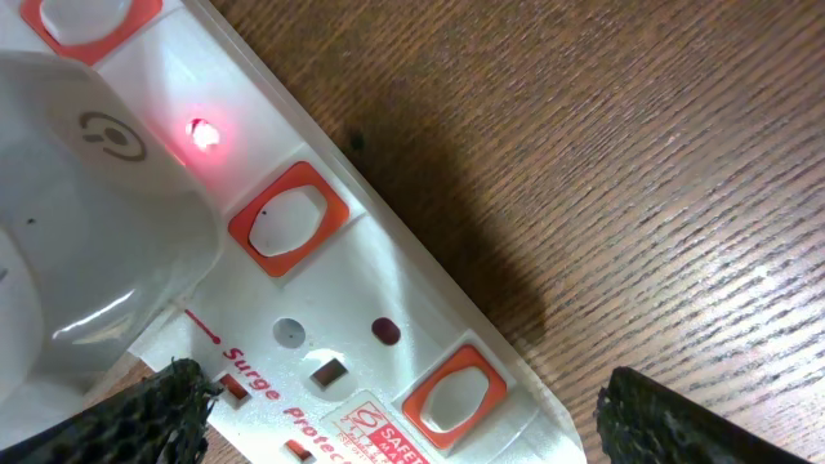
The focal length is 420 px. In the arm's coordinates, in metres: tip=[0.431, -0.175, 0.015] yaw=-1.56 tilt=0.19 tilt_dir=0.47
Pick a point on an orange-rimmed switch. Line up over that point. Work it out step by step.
Orange-rimmed switch: pixel (462, 391)
Where the gripper would land: (407, 384)
Offset right in the image ≈ 0.012 m
Offset up in the image ≈ -0.001 m
Image right, in the arm's axes = (cos(yaw), sin(yaw)) = (cos(-1.56), sin(-1.56)) = (0.011, -1.000)
Image up, in the arm's axes = (-sin(yaw), cos(yaw)) = (1.000, 0.011)
Move = offset right × image right + offset up × image up = 0.012 × (0.011, -1.000) + (-0.001) × (1.000, 0.011) = (-0.001, -0.012) m
Target = tip + move = (0.431, -0.175) + (-0.001, -0.012) = (0.430, -0.187) m
Distance to move = √((-0.001)² + (-0.012)²) = 0.012 m
Lined up to begin with (within 0.02 m)? 0.012 < 0.02, so yes
